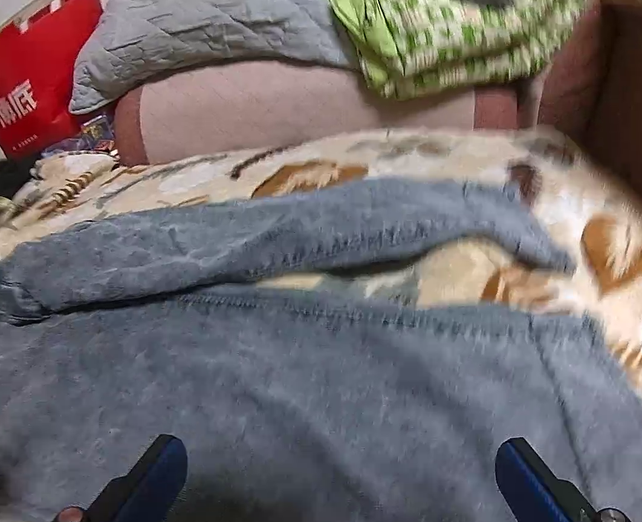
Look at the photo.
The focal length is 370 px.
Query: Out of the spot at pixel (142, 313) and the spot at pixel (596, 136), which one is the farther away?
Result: The spot at pixel (596, 136).
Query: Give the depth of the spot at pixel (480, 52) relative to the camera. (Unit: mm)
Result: 496 millimeters.
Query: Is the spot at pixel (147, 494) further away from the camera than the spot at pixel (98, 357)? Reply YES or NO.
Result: NO.
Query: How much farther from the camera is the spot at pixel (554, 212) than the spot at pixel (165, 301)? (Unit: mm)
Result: 82 millimeters.
